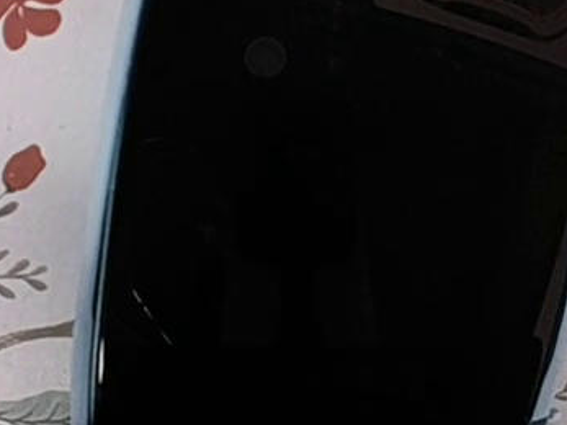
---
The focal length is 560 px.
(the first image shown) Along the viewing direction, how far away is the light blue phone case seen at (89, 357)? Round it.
It's about 4 in away.
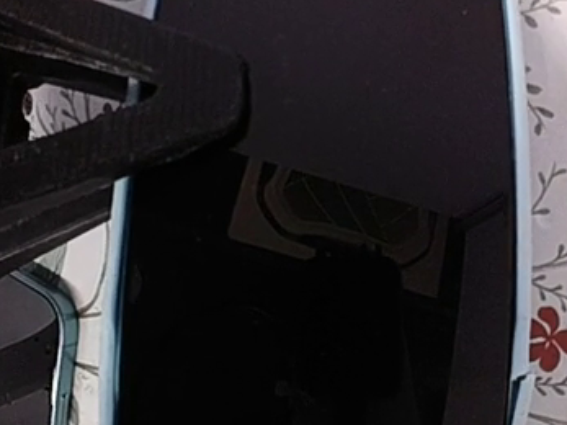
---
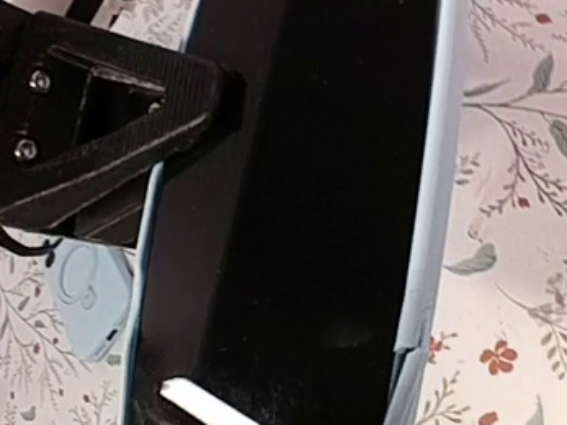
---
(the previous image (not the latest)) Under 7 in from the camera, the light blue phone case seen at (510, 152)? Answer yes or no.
Yes
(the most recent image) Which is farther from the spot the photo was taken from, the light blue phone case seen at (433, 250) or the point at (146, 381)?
Looks like the point at (146, 381).
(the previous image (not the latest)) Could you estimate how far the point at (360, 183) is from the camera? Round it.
Somewhere near 4 in.
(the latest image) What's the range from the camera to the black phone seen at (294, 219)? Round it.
It's 4 in away.
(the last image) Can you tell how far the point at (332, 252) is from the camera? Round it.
Its depth is about 4 in.
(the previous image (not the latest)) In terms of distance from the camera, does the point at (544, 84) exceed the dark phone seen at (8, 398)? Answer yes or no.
No
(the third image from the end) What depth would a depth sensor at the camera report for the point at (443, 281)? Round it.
I'd say 3 in.
